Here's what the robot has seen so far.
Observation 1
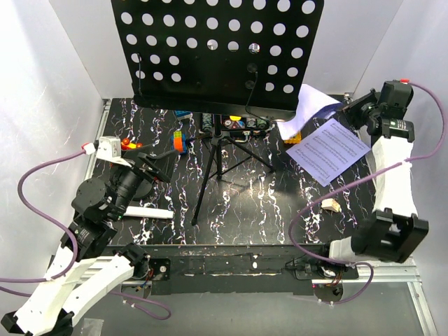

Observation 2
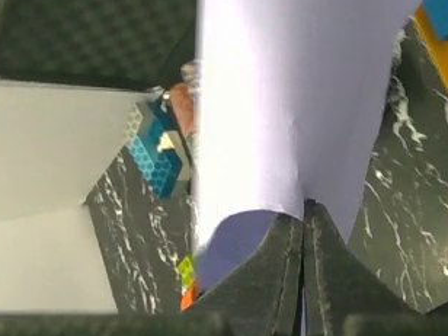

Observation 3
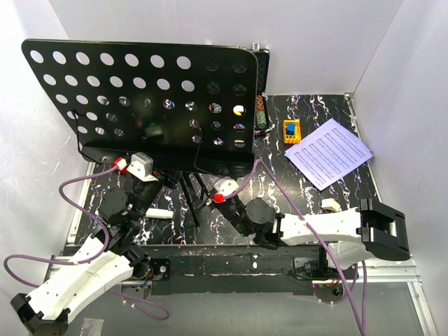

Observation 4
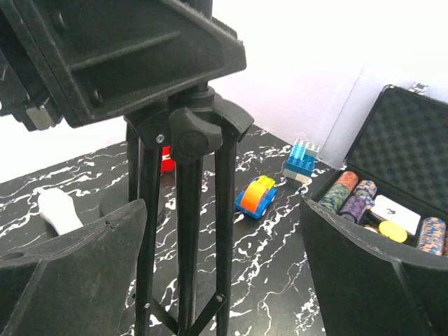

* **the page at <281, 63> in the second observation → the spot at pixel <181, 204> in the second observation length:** 67.1 cm
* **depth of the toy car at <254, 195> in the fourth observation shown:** 51.3 cm
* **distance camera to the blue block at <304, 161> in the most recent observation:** 65.9 cm
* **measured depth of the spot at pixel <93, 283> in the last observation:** 9.1 cm
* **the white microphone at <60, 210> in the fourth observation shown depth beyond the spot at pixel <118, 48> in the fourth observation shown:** 31.8 cm
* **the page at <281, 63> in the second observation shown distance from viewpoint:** 15.1 cm
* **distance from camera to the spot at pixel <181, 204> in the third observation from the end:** 81.3 cm
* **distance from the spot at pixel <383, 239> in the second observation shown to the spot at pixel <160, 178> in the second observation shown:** 34.9 cm
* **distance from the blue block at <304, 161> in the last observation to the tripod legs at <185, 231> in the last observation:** 52.2 cm
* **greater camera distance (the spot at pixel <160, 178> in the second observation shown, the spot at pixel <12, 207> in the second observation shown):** The spot at pixel <12, 207> in the second observation shown
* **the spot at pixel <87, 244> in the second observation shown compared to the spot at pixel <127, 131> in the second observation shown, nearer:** The spot at pixel <127, 131> in the second observation shown
